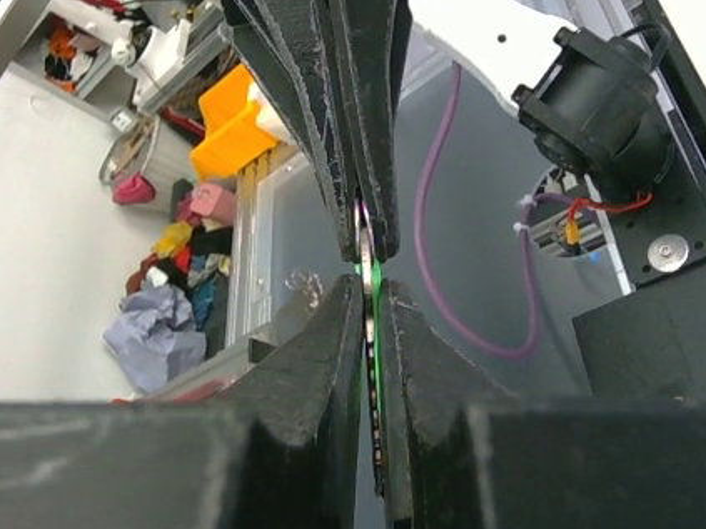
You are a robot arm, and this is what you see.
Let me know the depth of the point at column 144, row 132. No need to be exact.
around 2.8 meters

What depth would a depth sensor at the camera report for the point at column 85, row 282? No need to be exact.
around 2.5 meters

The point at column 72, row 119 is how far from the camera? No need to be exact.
around 2.8 meters

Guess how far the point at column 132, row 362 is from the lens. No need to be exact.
around 2.4 meters

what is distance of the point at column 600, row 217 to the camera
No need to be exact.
around 0.5 meters

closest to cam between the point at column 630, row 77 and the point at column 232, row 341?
the point at column 630, row 77

